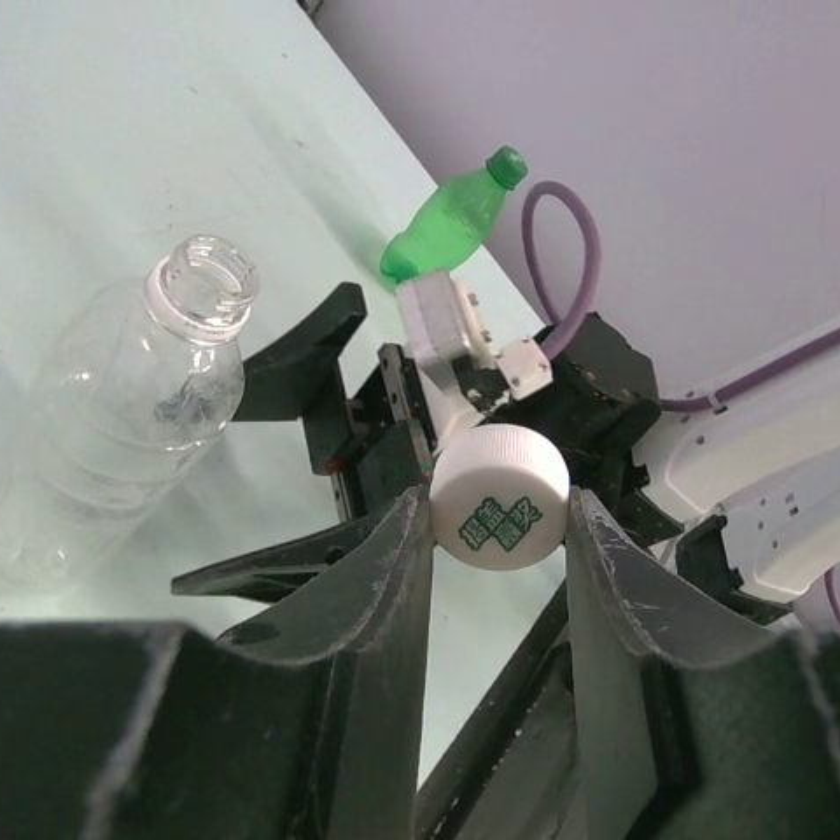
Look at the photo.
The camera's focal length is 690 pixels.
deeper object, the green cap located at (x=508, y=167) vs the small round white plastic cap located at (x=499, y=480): The green cap.
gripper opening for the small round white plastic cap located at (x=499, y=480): 2.7 centimetres.
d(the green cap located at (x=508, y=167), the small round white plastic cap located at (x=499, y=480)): 46.8 centimetres.
